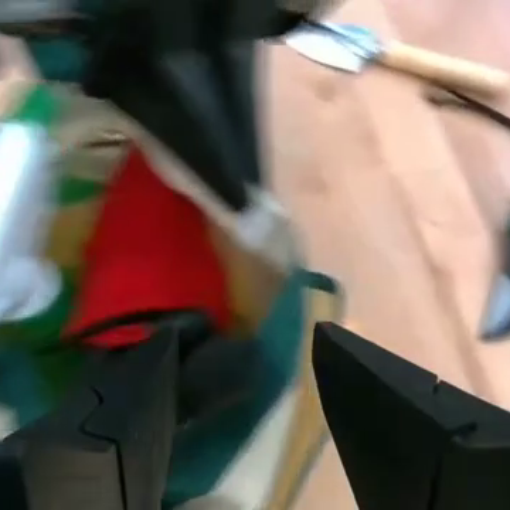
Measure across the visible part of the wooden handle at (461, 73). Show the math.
True span: about 9.2 cm
Edges: (381, 53), (509, 86)
Span in the image = sqrt((509 - 381)^2 + (86 - 53)^2) = 132 px
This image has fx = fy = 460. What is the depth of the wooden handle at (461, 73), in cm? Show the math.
Distance from the camera = focal length * true span / span in the image = 460 * 9.2 / 132 = 32.1 cm
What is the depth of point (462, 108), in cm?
33.5
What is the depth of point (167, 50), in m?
0.146
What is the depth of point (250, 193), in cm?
16.2
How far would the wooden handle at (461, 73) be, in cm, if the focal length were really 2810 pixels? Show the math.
Distance from the camera = focal length * true span / span in the image = 2810 * 9.2 / 132 = 195.8 cm
